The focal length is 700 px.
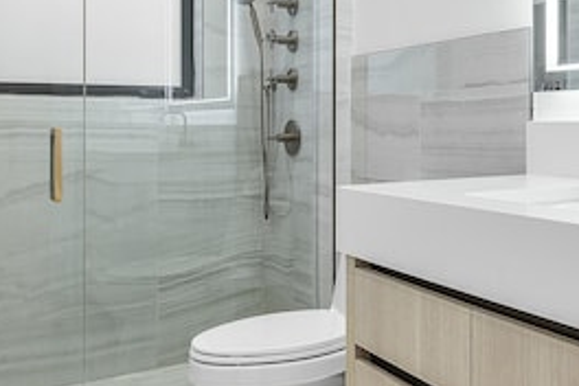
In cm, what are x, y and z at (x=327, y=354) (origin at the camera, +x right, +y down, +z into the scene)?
(11, 40, 183)

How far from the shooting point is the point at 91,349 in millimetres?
2357

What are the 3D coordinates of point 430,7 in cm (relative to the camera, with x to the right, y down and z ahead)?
(40, -53, 195)

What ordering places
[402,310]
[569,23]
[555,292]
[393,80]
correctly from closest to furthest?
[555,292]
[402,310]
[569,23]
[393,80]

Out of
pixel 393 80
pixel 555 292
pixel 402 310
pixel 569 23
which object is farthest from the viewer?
pixel 393 80

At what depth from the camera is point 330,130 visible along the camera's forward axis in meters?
2.46

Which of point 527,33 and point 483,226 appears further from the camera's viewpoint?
point 527,33

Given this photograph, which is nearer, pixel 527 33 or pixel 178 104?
pixel 527 33

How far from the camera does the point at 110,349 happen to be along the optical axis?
2.37 m

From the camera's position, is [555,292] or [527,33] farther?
[527,33]

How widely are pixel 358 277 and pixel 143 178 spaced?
1186mm

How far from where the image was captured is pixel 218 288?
245cm

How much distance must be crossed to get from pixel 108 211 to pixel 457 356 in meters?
1.52

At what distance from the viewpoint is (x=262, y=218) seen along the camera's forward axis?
2.50 metres

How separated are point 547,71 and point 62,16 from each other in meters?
1.47

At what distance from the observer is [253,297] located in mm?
2486

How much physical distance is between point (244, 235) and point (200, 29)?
2.29 ft

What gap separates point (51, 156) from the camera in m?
2.28

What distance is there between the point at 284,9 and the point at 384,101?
53 cm

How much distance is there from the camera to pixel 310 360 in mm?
1797

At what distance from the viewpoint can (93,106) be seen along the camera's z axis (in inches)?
90.0

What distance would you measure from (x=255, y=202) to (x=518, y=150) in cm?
109

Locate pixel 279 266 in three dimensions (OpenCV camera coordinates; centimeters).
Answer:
(-2, 25, 251)
